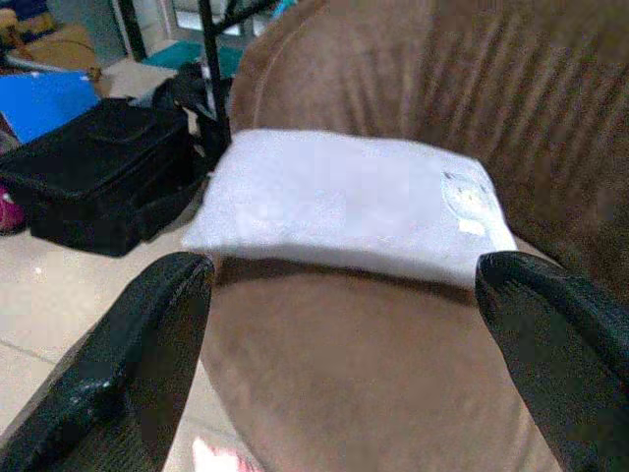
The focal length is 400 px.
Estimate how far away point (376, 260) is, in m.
0.495
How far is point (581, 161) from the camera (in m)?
0.570
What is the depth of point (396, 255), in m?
0.482
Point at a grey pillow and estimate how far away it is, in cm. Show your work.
Location: (344, 202)
Edge pixels: (209, 185), (506, 224)
Apparent size = sqrt((506 - 209)^2 + (224 - 185)^2) = 300 px
Real size ≈ 38.4 cm
Depth = focal length * real size / apparent size = 400 * 38.4 / 300 = 51.2 cm
